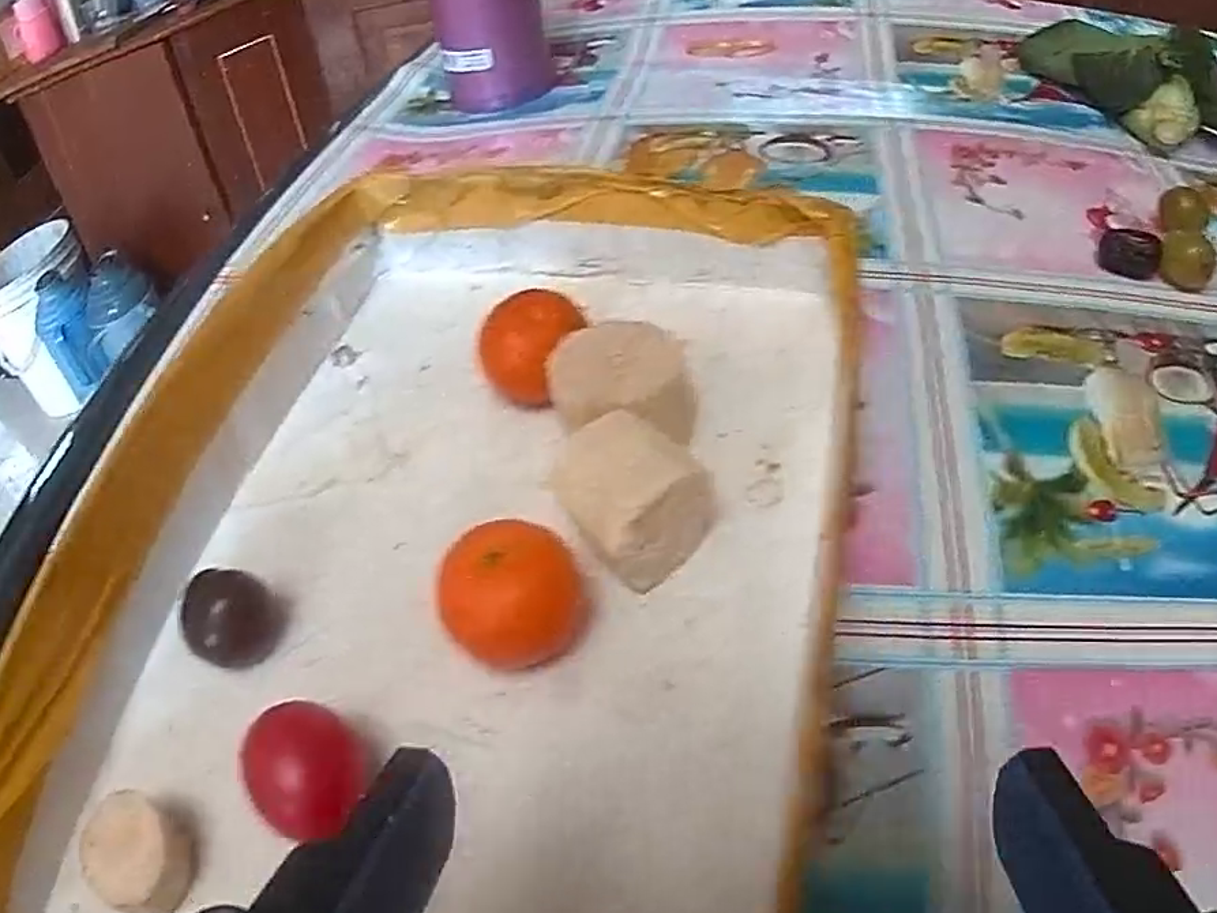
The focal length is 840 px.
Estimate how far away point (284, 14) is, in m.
1.051
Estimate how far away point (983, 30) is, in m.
0.448
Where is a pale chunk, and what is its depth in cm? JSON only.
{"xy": [631, 489], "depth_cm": 19.3}
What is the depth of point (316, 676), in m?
0.195
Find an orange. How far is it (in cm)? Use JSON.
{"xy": [510, 582], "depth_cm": 18.0}
